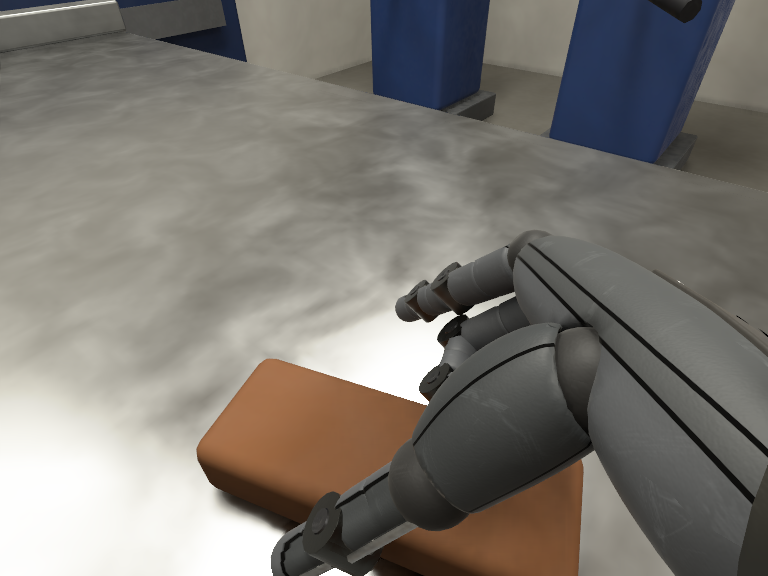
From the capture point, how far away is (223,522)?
0.16 m

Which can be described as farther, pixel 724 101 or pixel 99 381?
pixel 724 101

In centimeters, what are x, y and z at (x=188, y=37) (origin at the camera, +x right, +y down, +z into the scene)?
(-108.6, -139.1, 250.5)

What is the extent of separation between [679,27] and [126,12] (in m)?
2.43

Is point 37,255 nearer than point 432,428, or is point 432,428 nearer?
point 432,428

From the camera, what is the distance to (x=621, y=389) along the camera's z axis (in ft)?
0.22

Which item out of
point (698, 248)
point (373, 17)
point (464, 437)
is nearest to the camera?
point (464, 437)

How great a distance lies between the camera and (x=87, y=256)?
293 mm

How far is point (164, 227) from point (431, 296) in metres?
0.24

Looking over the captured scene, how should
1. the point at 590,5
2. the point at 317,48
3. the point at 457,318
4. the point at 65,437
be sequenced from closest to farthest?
the point at 457,318 < the point at 65,437 < the point at 590,5 < the point at 317,48

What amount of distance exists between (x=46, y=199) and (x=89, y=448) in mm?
256

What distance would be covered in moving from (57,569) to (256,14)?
11.701ft

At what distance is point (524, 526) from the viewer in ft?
0.44

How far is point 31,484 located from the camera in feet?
0.58

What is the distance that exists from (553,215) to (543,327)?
10.43 inches

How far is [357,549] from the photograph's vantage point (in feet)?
0.33

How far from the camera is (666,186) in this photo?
35.3 centimetres

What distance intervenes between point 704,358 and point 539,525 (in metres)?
0.10

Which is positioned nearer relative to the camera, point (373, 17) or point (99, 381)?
point (99, 381)

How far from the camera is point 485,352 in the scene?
0.09 metres

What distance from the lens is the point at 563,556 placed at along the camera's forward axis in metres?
0.13

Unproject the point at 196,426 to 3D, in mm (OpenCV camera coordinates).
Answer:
(-81, 60, 195)

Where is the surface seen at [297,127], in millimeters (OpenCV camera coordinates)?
(-88, -164, 461)
